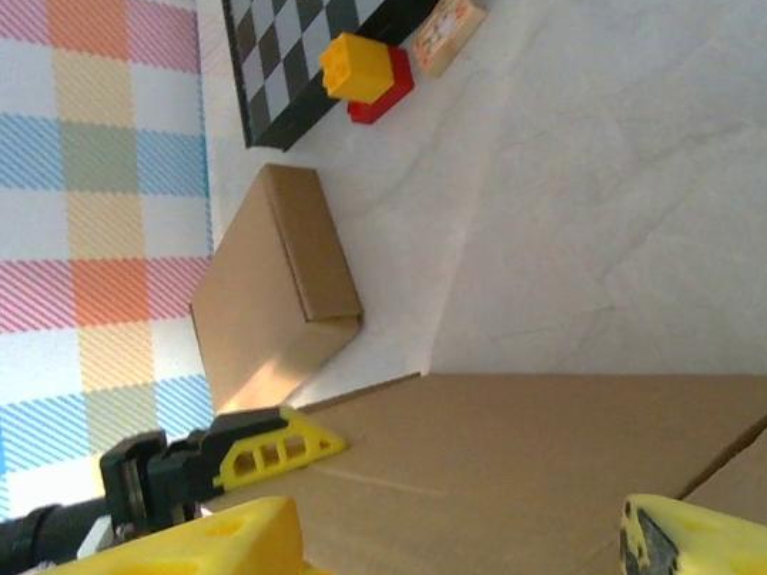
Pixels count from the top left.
How far forward until the jaws are level with the red block at (365, 113)?
(a) 67.0 centimeters (b) 40.9 centimeters (c) 109.8 centimeters
b

Tell me how to nudge the arm so it's aiming right at the yellow block at (357, 63).
(a) right 6.9 centimeters, up 5.7 centimeters (b) left 6.9 centimeters, up 5.7 centimeters (c) right 6.9 centimeters, down 5.7 centimeters (d) left 6.9 centimeters, down 5.7 centimeters
b

left/right distance from the fingertips to the red block at (365, 113)
(a) left 7.1 centimeters (b) right 7.1 centimeters
a

Find the distance between the yellow block at (357, 63) and the camera.
(a) 9.6 centimeters (b) 19.4 centimeters (c) 39.5 centimeters
c

In the camera on the hand, the red block at (365, 113) is how much up or down from the gripper center line in centimeters?
Up 1.9 centimeters.

